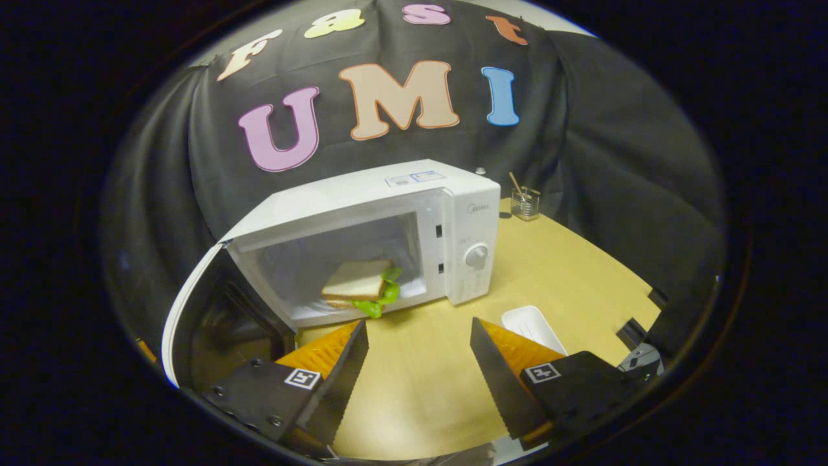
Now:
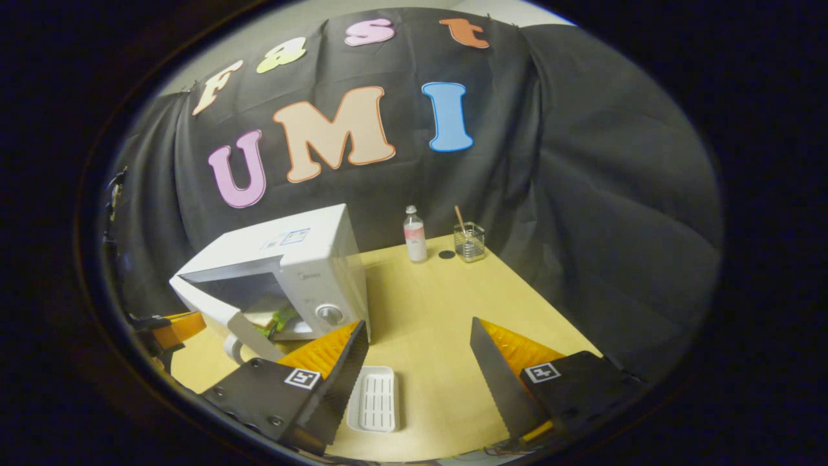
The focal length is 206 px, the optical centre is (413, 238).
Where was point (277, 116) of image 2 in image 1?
[343, 74]
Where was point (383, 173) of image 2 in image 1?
[443, 139]
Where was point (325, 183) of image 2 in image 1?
[388, 144]
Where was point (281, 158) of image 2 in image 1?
[342, 116]
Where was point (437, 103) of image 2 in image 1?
[493, 84]
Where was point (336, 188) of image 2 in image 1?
[400, 149]
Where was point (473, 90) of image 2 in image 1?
[518, 77]
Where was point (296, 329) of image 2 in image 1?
[404, 293]
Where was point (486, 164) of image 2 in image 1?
[529, 140]
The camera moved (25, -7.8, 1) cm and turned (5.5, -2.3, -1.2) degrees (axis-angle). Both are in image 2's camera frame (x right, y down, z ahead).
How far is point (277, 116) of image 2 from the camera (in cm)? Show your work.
Same point in image 1: (343, 74)
Lens distortion: too large to triangulate
Depth ≈ 45.0 cm
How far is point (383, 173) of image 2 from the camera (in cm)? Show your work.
Same point in image 1: (443, 139)
Lens distortion: too large to triangulate
Depth ≈ 64.3 cm
